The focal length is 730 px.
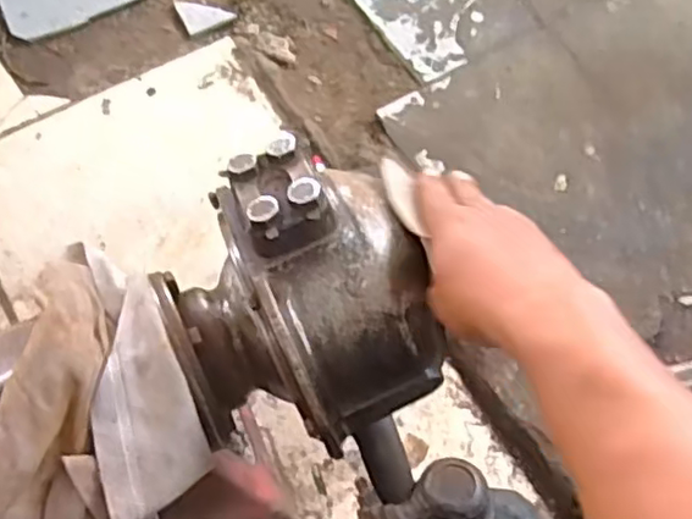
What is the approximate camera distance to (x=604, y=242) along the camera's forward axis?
836 millimetres

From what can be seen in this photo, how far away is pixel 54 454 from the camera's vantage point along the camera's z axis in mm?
411

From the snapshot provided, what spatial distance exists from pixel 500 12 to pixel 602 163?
242 millimetres

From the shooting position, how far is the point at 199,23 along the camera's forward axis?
37.95 inches

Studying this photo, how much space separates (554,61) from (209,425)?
0.702 m

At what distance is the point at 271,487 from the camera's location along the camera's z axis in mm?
696

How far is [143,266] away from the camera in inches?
33.08

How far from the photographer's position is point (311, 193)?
407mm

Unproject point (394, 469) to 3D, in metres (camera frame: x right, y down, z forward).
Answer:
(0.033, 0.149, 0.514)

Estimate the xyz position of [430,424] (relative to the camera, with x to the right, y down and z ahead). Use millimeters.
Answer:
(87, 176, 780)

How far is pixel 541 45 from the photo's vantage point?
3.145 feet

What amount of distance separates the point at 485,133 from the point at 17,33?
610 millimetres

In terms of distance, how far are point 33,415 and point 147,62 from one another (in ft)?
2.121

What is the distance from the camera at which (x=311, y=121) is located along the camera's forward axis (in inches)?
36.04

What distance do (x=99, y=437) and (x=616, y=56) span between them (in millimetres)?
808

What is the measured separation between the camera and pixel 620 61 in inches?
37.56

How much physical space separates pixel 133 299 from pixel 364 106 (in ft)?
1.834

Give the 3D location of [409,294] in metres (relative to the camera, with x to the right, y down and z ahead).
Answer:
(0.036, 0.022, 0.439)
